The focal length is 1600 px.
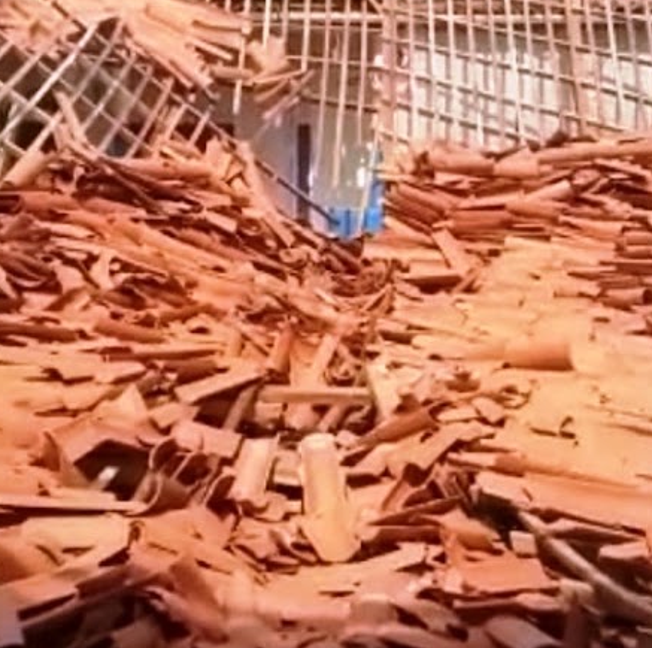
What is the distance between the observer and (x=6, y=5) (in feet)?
33.5

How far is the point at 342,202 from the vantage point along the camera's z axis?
39.5ft

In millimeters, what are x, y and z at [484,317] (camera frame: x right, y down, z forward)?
(662, -28, 6699)

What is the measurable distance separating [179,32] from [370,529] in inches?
288

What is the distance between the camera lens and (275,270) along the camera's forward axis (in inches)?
305

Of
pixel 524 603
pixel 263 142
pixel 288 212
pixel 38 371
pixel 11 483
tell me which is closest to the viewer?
pixel 524 603

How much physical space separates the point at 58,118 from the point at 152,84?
3.24 ft

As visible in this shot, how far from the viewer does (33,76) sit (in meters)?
9.95

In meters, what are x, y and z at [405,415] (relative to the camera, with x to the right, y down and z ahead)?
(0.23, 0.27, 4.74)

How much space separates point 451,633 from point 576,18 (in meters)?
9.49

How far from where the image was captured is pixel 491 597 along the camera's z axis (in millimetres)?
3379

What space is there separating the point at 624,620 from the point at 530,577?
0.91ft

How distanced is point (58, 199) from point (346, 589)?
14.7 feet

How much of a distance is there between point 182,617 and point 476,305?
154 inches

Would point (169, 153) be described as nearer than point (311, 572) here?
No

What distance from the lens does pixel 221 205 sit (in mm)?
8246

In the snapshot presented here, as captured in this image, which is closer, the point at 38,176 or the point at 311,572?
the point at 311,572

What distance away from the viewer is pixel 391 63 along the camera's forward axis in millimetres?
11870

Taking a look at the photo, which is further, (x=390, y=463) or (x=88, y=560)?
(x=390, y=463)

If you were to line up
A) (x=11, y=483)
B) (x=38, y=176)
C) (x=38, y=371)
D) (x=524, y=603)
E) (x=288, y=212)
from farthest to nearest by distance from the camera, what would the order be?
(x=288, y=212)
(x=38, y=176)
(x=38, y=371)
(x=11, y=483)
(x=524, y=603)

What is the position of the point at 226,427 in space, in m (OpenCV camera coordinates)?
(-0.30, 0.31, 4.86)

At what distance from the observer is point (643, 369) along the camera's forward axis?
18.6ft

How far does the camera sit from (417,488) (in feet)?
13.7
